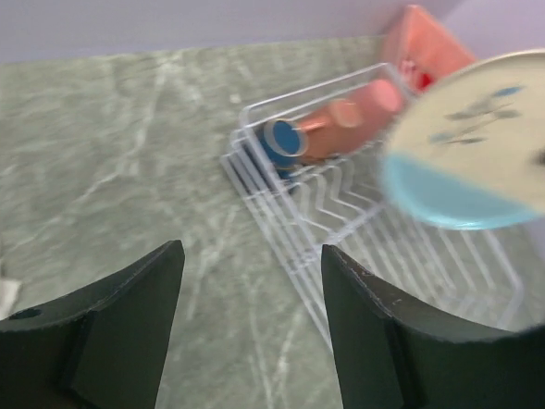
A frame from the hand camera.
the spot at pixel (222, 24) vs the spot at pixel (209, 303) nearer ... the spot at pixel (209, 303)
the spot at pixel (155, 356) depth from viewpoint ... 4.5 inches
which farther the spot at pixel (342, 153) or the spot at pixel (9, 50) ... the spot at pixel (342, 153)
